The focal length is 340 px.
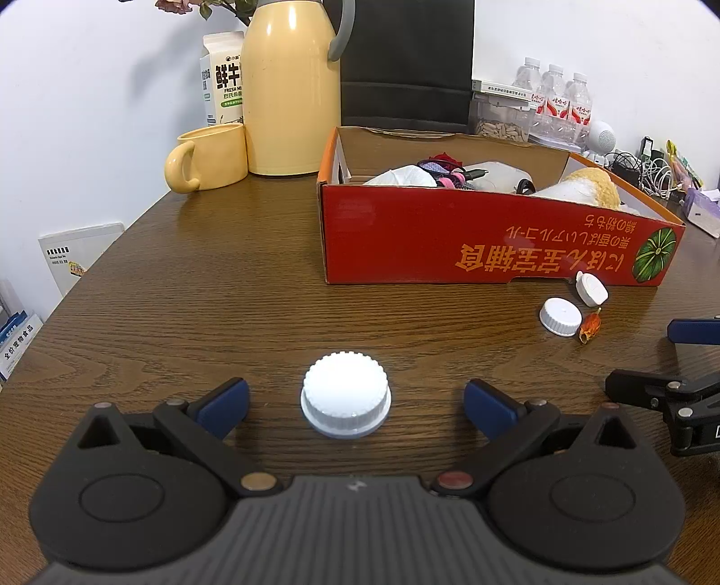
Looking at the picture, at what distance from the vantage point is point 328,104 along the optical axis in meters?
0.388

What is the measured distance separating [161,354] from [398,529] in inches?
7.02

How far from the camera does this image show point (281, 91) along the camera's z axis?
35.3cm

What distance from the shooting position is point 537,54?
0.491 metres

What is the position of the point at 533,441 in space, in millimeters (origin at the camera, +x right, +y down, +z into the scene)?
(45, 36, 73)

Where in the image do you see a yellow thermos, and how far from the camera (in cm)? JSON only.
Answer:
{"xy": [293, 90], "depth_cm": 35.5}

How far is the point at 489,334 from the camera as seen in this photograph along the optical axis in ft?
0.622

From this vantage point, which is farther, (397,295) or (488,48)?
(488,48)

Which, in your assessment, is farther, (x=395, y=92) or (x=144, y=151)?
(x=144, y=151)

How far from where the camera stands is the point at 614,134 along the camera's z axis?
0.525 meters

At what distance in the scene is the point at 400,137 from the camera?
0.366m

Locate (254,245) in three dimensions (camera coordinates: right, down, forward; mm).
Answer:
(-89, -47, 276)

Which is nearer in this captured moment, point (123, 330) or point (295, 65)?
point (123, 330)

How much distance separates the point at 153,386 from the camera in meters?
0.156

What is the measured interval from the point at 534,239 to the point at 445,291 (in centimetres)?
7.2

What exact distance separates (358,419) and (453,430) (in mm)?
45

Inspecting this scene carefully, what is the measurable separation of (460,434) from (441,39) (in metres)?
0.567

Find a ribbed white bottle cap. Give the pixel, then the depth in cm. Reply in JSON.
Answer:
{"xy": [345, 402], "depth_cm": 13.5}

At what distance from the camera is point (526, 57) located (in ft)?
1.593
